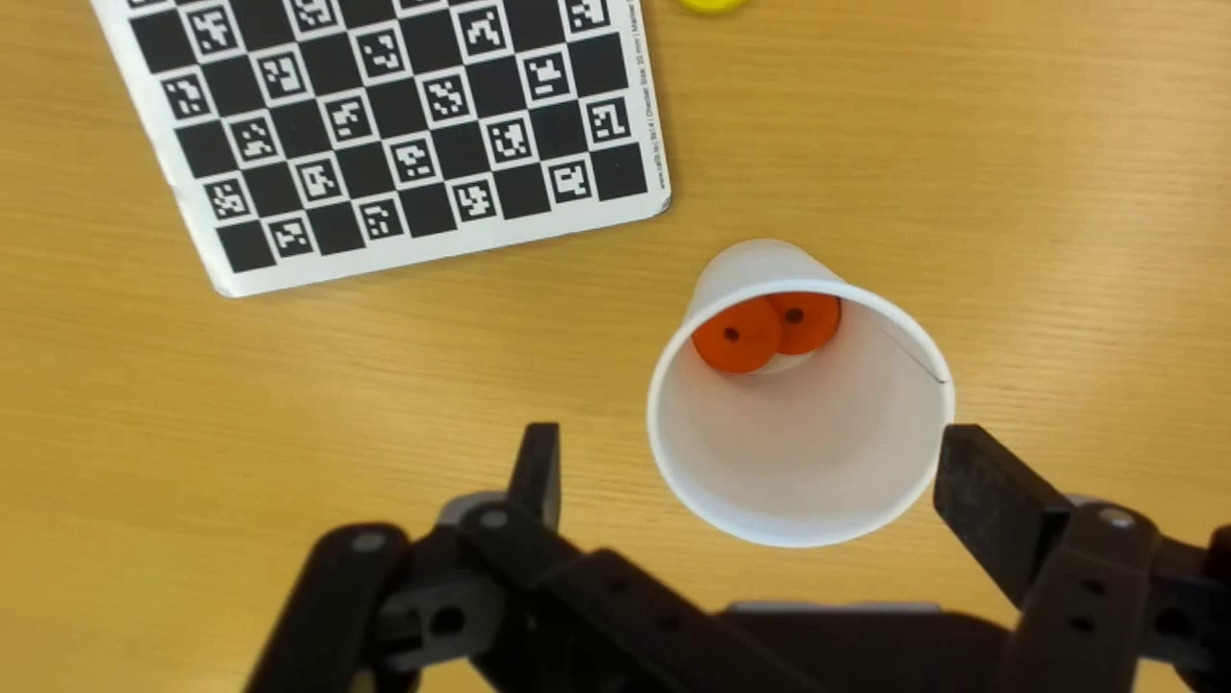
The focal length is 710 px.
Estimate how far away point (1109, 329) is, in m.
0.30
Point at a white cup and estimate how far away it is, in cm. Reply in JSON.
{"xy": [796, 446], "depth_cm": 25.9}
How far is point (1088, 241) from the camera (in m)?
0.28
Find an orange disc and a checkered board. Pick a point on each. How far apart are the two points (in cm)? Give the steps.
Orange disc: at (810, 311), depth ≈ 29.1 cm
Checkered board: at (387, 133), depth ≈ 27.8 cm
Gap in the image plane ≈ 18.3 cm
Depth gap = 29.1 - 27.8 = 1.3 cm
Distance = √(gap in the image plane² + depth gap²) = √(18.3² + 1.3²) = 18.3 cm
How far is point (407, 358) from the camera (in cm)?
33.2
